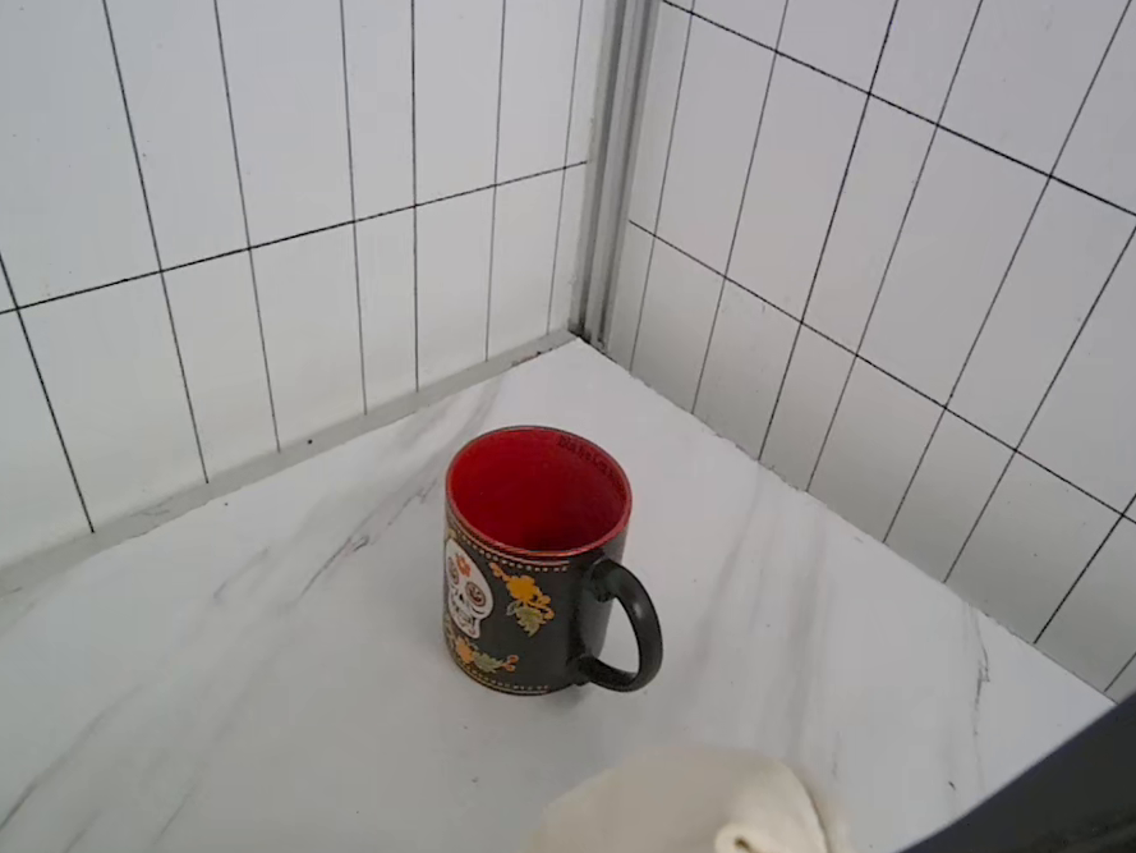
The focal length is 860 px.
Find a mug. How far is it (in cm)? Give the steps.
Position in the image: (536, 569)
Endpoints: (443, 564), (618, 556)
Size in the image = √((618 - 443)² + (564 - 556)²) = 175 px
Physical size ≈ 9.1 cm
Depth = focal length × physical size / size in the image = 860 × 9.1 / 175 = 44.7 cm
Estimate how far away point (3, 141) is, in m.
0.41
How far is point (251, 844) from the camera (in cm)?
41.4
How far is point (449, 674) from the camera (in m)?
0.50
